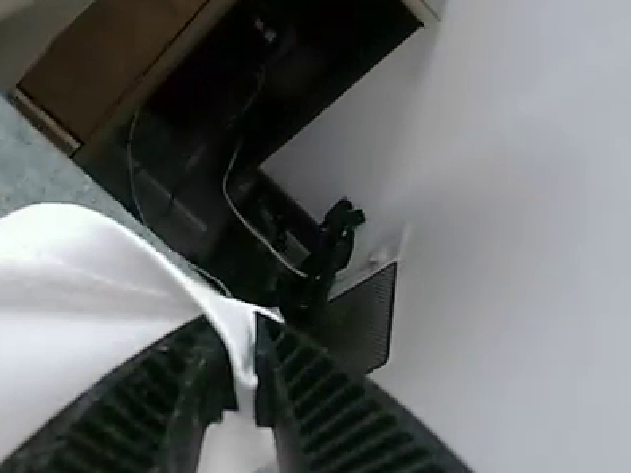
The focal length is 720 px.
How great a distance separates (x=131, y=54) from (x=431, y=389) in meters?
0.563

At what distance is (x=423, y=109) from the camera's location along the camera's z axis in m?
1.163

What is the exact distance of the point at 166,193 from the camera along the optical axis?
3.882ft

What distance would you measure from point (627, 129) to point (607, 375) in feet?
0.982

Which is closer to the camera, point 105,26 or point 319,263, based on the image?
point 105,26

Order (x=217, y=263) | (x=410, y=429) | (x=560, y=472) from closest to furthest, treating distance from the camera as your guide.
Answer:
(x=410, y=429)
(x=560, y=472)
(x=217, y=263)

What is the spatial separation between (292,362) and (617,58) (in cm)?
87.9

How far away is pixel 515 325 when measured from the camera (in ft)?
2.523

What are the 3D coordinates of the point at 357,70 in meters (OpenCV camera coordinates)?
(0.070, -0.277, 1.204)

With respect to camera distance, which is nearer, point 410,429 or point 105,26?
point 410,429

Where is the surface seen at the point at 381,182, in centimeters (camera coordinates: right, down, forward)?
(10.9, -8.9, 119.3)

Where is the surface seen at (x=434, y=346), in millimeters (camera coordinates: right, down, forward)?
(139, 129, 861)

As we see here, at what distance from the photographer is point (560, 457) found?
0.627 meters

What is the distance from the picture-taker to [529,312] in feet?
2.500

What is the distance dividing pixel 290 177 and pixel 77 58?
50.4 centimetres

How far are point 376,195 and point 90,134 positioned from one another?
1.531ft

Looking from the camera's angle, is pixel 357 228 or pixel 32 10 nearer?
pixel 32 10

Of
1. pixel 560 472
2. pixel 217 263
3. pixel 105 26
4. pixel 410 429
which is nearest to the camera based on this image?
pixel 410 429

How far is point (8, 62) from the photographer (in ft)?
2.310

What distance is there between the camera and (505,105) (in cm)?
101.7

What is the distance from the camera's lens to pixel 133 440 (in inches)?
3.81

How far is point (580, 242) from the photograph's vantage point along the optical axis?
0.762m

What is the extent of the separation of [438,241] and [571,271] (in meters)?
0.249
